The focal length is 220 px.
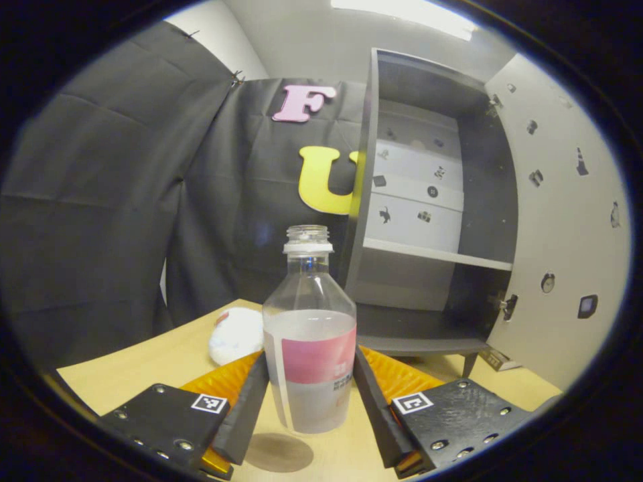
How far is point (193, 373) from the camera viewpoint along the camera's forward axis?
286 millimetres

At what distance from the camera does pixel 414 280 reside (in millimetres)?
594

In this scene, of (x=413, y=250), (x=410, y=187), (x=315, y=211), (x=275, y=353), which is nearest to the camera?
(x=275, y=353)

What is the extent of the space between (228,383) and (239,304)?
779mm

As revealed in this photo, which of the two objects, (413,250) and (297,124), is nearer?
(413,250)

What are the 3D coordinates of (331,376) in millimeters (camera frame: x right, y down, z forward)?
(7, 88, 100)

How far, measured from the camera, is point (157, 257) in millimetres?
704

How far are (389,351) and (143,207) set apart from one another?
3.094 ft

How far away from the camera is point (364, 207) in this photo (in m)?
0.345

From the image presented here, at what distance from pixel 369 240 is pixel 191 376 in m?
0.451

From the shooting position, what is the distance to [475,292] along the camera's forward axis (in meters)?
0.452

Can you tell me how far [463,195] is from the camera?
24.47 inches

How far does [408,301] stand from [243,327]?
475 mm

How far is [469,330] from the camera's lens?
1.295 ft

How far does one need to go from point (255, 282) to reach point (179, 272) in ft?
1.278

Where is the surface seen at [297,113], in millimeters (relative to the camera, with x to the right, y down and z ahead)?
(-110, -729, 894)

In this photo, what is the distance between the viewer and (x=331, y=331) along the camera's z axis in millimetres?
103

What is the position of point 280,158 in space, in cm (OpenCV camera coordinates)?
(-17.6, -40.7, 85.8)

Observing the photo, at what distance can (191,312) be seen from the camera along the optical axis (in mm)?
839

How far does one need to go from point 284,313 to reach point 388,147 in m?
0.737

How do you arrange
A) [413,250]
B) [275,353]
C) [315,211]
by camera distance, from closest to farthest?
[275,353] → [413,250] → [315,211]

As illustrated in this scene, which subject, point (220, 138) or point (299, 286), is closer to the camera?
point (299, 286)
